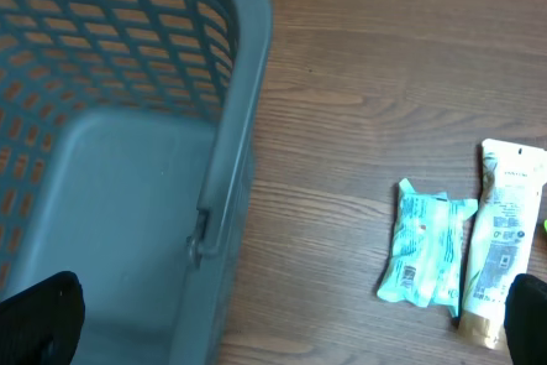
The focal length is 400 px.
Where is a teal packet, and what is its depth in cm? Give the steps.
Position in the image: (420, 281)
Edges: (417, 306), (440, 194)
Size in the image = sqrt((440 - 417)^2 + (306 - 194)^2) = 114 px
True size ≈ 11.5 cm
Distance = focal length * true size / size in the image = 400 * 11.5 / 114 = 40.4 cm
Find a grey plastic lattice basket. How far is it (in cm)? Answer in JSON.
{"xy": [83, 35], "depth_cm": 32.2}
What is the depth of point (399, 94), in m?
0.484
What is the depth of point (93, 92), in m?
0.425
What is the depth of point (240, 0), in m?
0.208
